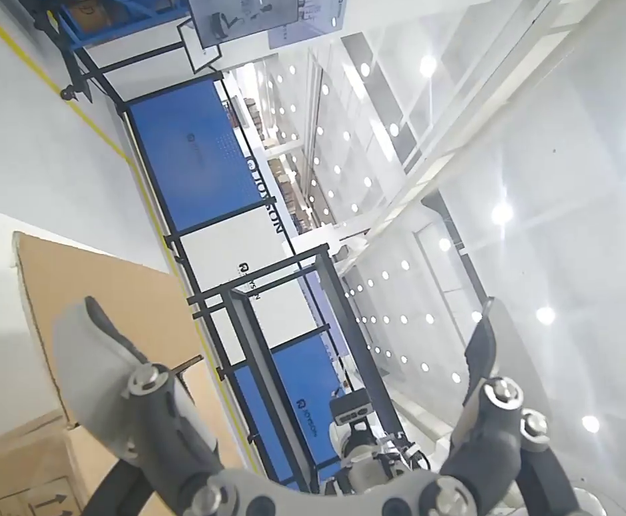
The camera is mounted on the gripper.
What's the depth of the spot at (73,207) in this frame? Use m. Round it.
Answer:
1.9 m.
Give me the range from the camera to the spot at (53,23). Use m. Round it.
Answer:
2.2 m.
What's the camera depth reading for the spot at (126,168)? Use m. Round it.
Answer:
2.9 m.
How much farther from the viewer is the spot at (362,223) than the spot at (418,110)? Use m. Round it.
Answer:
1.0 m.
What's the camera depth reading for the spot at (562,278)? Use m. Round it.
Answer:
4.5 m.
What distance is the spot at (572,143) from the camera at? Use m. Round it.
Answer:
4.4 m.
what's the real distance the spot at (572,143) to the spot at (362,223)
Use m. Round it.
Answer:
3.4 m.
